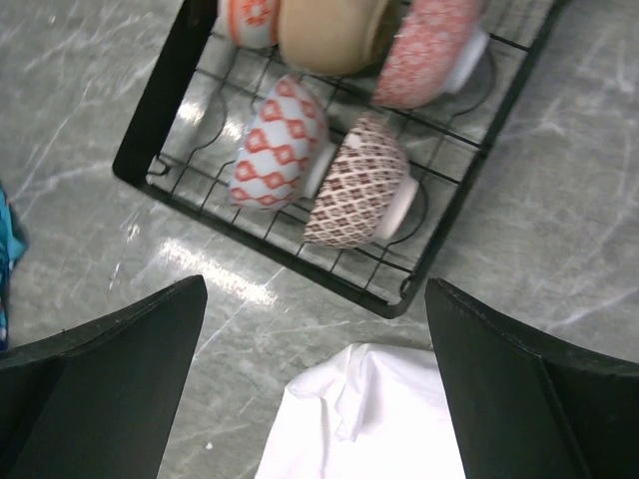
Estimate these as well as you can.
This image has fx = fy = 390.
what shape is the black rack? Rectangular
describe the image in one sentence A black wire rack holding several patterned bowls lies on a grey marbled surface, with a white cloth near the dark gripper fingers and a bit of blue material at the left edge.
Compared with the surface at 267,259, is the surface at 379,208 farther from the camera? No.
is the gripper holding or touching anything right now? No, the gripper is open with nothing held between its fingers.
